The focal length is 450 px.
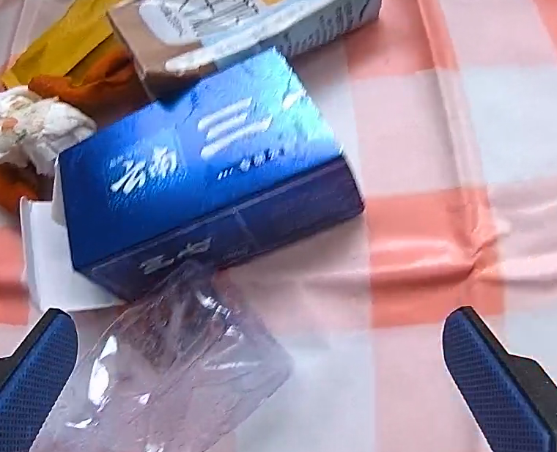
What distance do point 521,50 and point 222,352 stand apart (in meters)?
0.196

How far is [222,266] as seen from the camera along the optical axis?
184 millimetres

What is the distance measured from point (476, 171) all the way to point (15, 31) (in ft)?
0.972

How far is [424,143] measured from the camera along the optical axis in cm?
18.6

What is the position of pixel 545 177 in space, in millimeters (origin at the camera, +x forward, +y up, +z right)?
(172, 19, 117)

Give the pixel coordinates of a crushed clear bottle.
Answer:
(153, 399)

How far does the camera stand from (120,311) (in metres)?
0.189

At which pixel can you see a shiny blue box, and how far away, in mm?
(212, 179), 154 mm

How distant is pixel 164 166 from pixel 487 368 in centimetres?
12.4

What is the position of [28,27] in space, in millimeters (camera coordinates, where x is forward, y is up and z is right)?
(245, 129, -165)

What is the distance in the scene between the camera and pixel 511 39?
7.43 inches

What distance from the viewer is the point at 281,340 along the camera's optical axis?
177 millimetres

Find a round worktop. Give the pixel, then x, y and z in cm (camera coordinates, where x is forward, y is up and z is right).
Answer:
[483, 121], at (18.2, 4.5, 9.1)

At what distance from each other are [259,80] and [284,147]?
31 millimetres

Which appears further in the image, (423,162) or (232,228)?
(423,162)

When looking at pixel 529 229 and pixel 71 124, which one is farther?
pixel 71 124

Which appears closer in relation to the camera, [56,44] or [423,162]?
[423,162]

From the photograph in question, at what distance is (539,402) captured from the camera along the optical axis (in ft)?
0.239

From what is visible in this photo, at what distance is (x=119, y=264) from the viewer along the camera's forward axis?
15.9 cm

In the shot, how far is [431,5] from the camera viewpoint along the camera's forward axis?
19.7cm
